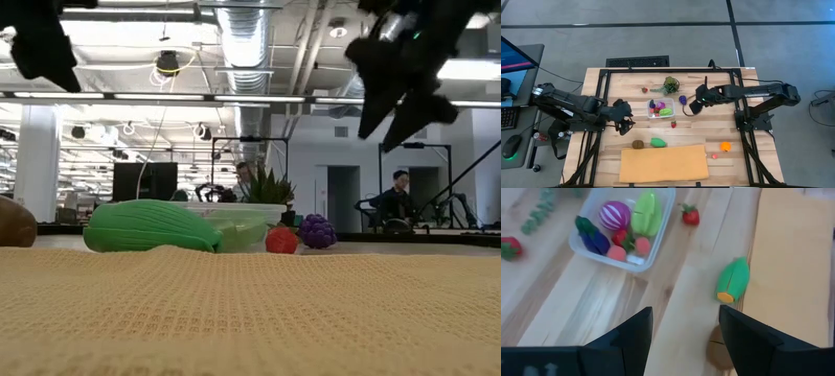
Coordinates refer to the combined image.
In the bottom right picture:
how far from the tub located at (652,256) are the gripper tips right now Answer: 0.153 metres
